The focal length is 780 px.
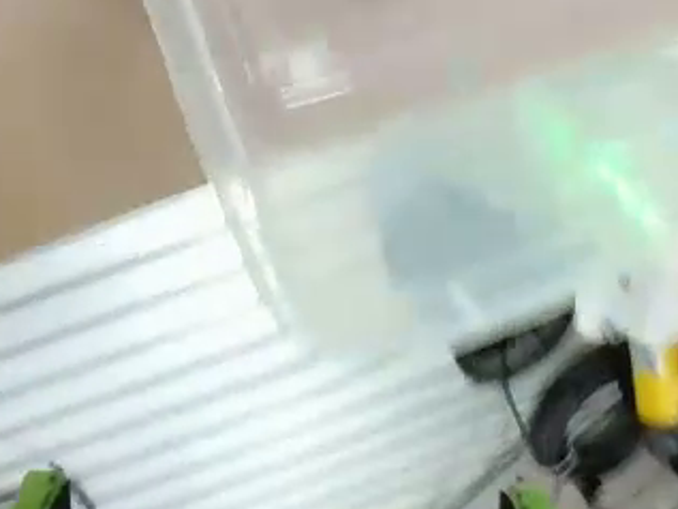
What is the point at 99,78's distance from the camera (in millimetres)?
246

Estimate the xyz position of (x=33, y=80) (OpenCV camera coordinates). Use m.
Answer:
(-0.097, -0.058, 0.233)

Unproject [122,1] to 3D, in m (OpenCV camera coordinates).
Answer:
(-0.069, -0.085, 0.240)

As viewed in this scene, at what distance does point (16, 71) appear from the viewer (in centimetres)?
22.8

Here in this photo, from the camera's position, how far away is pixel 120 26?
24.3 centimetres

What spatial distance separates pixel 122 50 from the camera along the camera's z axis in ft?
0.810

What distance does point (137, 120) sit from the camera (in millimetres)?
261

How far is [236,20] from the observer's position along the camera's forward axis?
0.263 m

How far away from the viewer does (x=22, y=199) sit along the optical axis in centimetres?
24.6

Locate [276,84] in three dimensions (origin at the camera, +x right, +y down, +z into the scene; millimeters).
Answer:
(-22, -64, 285)

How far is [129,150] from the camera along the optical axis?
26.3 cm

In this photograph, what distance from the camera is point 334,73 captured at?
0.974ft
